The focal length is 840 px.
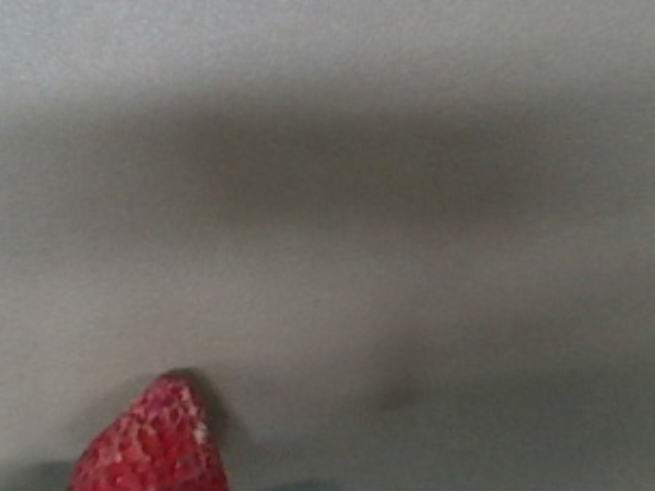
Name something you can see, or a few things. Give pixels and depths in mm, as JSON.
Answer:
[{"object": "red strawberry", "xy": [149, 485], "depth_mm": 142}]

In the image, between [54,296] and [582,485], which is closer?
[54,296]

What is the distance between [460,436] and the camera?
0.169m

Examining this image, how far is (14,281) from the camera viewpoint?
0.151 metres

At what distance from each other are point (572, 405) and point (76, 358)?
9.7cm

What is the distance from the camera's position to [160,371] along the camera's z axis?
6.25 inches

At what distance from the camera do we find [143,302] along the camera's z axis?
0.155 metres

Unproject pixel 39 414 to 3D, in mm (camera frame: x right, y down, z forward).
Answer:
(-56, 33, 159)

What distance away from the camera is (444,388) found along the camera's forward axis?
0.166 meters

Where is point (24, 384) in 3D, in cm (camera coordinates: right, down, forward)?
(-5.8, 2.7, 15.7)

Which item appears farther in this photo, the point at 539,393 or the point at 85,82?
the point at 539,393

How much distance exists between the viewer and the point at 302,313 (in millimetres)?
159

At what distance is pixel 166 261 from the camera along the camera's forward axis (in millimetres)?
153

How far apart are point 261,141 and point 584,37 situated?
0.198 feet

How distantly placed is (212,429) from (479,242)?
0.205 ft

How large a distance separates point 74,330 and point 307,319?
1.73 inches

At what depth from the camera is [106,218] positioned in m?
0.150
